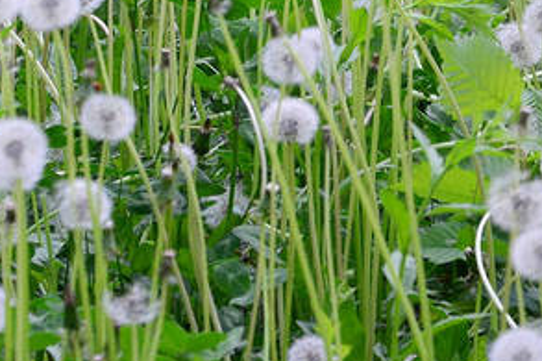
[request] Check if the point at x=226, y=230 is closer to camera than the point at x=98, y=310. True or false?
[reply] false
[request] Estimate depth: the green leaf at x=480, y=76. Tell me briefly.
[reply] Somewhere near 5.2 ft.
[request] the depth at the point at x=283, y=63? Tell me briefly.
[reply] Roughly 4.9 ft.
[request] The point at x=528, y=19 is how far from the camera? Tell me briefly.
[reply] 5.5 ft.
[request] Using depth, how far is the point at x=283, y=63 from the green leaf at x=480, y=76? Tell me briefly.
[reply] Somewhere around 0.5 ft.
